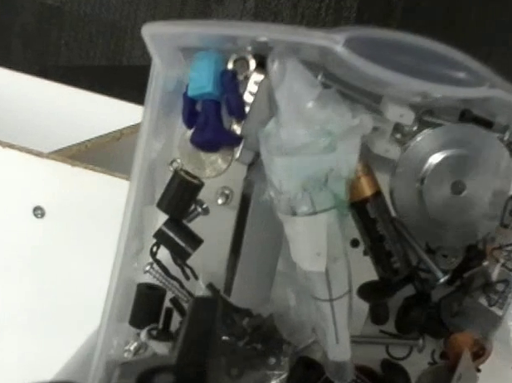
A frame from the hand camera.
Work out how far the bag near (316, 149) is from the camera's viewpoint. About 0.209 m.
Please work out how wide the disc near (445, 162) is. About 0.040 m.
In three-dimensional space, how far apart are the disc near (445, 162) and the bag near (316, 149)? About 0.047 m.
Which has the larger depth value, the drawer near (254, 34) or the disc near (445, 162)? The disc.
